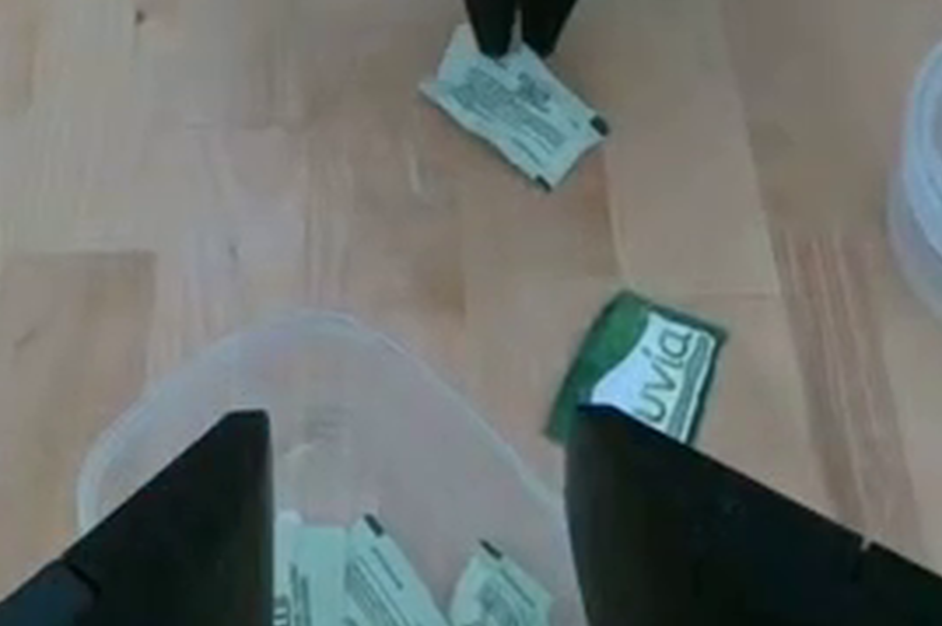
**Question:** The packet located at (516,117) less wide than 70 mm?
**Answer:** yes

